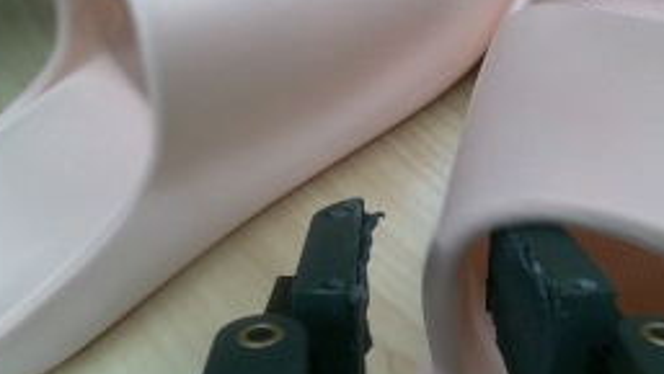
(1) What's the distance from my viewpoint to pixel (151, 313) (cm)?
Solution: The camera is 19.3 cm from pixel (151, 313).
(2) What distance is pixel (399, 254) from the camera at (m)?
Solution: I'd say 0.176 m.
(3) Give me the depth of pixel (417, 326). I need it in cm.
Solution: Close to 16.4 cm.
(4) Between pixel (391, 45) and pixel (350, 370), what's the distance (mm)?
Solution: I'd say 123 mm.
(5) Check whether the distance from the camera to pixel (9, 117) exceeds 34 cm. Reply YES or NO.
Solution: NO
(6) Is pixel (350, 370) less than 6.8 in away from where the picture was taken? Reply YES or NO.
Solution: YES
